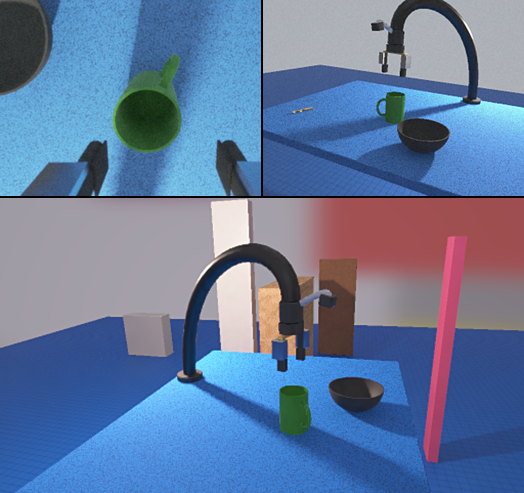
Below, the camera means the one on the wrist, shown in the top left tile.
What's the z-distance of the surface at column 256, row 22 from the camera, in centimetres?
about 28.0 centimetres

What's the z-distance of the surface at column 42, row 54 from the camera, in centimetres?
about 31.8 centimetres

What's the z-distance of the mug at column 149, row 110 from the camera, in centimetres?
about 33.2 centimetres

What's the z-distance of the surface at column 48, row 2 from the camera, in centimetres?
about 31.1 centimetres

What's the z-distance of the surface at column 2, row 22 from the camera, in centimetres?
about 32.4 centimetres

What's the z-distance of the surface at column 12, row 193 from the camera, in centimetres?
about 40.7 centimetres

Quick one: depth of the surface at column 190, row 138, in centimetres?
about 34.1 centimetres

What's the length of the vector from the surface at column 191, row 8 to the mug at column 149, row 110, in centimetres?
about 15.7 centimetres

